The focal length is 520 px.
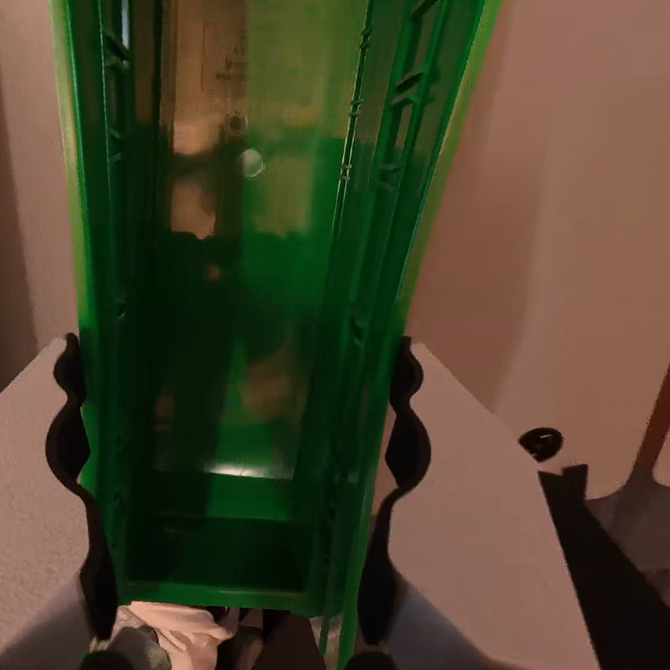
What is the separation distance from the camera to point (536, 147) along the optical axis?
1.084 ft

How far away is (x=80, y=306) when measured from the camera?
4.93 inches

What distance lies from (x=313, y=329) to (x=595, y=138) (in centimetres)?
21.6

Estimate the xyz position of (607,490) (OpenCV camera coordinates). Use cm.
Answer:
(21.6, 13.1, 46.5)

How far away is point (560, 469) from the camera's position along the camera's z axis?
0.447 meters

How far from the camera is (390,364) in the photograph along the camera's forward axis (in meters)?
0.146

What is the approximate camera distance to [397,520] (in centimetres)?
7.9

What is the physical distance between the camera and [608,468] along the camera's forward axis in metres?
0.455

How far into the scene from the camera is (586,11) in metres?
0.304

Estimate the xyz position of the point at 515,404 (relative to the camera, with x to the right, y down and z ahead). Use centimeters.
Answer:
(12.8, 5.5, 41.3)

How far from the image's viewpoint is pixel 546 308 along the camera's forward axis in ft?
1.244

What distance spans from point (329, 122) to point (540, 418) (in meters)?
0.303

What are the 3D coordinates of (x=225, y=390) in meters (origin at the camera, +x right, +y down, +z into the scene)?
(-0.050, 0.026, 0.223)

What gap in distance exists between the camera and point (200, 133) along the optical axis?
195 mm
